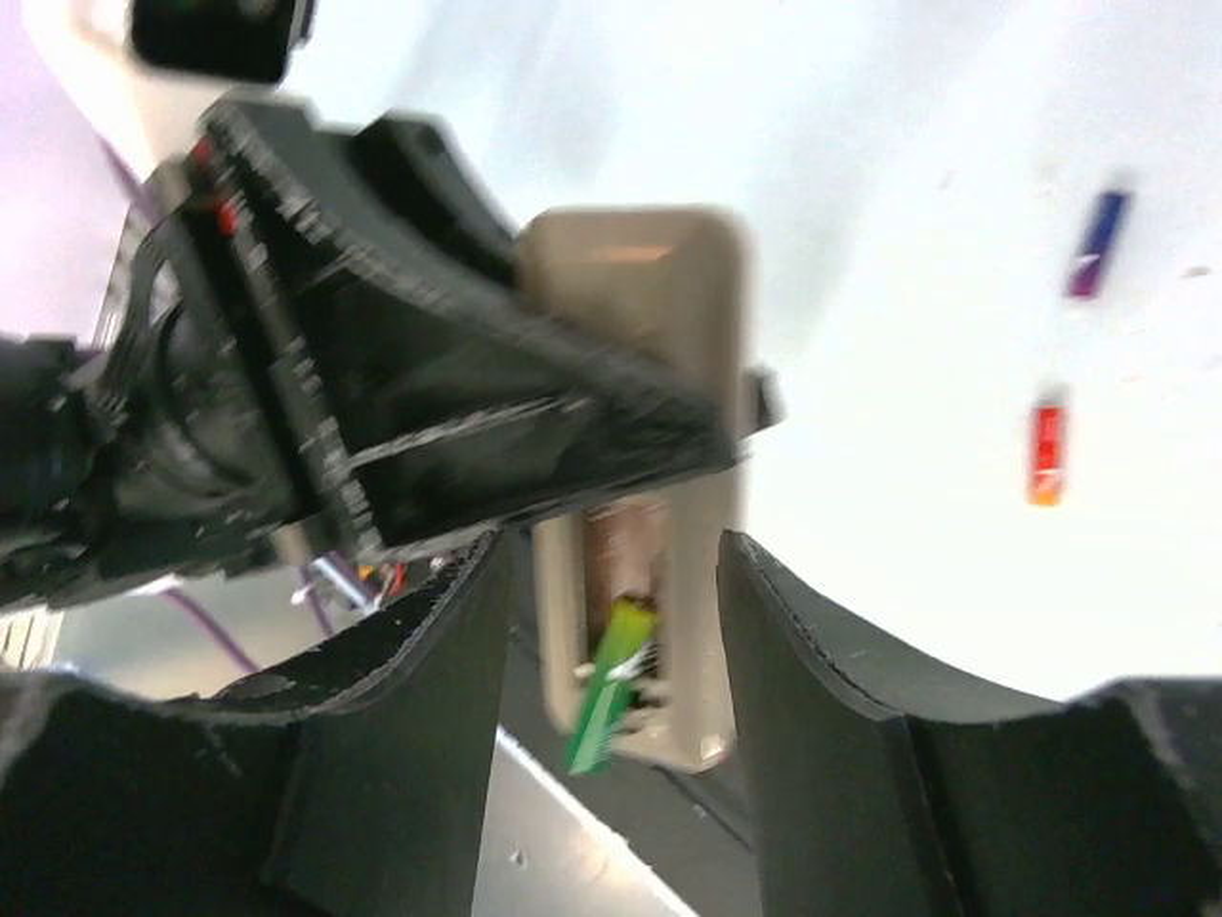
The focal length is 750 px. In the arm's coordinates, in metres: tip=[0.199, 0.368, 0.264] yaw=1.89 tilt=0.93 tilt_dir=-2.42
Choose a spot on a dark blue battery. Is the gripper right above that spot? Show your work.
Dark blue battery: pixel (1093, 258)
Going straight down, the gripper lands at: (649, 535)
Gap right in the picture ≈ 0.097 m
Gap up in the picture ≈ 0.091 m
Picture right, in the arm's axes = (cos(yaw), sin(yaw)) = (cos(1.89), sin(1.89)) = (-0.314, 0.949)
Picture up, in the arm's axes = (-sin(yaw), cos(yaw)) = (-0.949, -0.314)
Move = gap right · picture right + gap up · picture up = 0.097 · (-0.314, 0.949) + 0.091 · (-0.949, -0.314) = (-0.117, 0.063) m
Goal = tip + move = (0.199, 0.368) + (-0.117, 0.063) = (0.082, 0.431) m
Length of the move = √((-0.117)² + 0.063²) = 0.133 m
Lined up (within 0.02 m)? 0.133 ≥ 0.02, so no
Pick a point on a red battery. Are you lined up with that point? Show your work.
Red battery: pixel (1045, 488)
Going straight down, the gripper lands at: (649, 535)
Gap right in the picture ≈ 0.083 m
Gap up in the picture ≈ -0.005 m (as if seen from straight overhead; perspective puts the point's pixel above the landing spot)
Picture right, in the arm's axes = (cos(yaw), sin(yaw)) = (cos(1.89), sin(1.89)) = (-0.314, 0.949)
Picture up, in the arm's axes = (-sin(yaw), cos(yaw)) = (-0.949, -0.314)
Move = gap right · picture right + gap up · picture up = 0.083 · (-0.314, 0.949) + (-0.005) · (-0.949, -0.314) = (-0.021, 0.080) m
Goal = tip + move = (0.199, 0.368) + (-0.021, 0.080) = (0.178, 0.448) m
Length of the move = √((-0.021)² + 0.080²) = 0.083 m
Lined up (within 0.02 m)? 0.083 ≥ 0.02, so no
